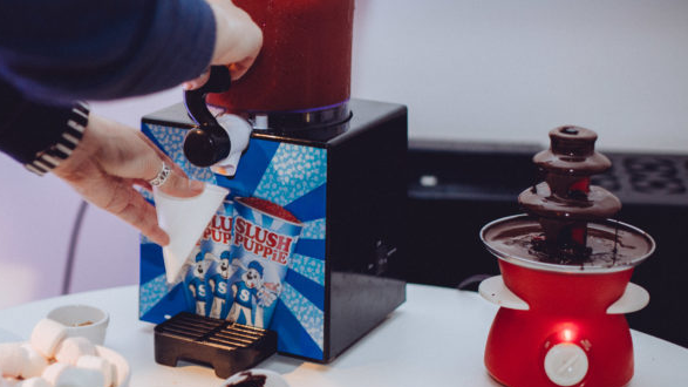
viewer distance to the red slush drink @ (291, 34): 142.3 cm
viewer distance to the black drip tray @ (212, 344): 141.7 cm
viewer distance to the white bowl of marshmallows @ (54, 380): 126.2 cm
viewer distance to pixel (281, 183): 141.2 cm
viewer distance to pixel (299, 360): 146.0 cm
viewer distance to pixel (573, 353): 134.8 cm
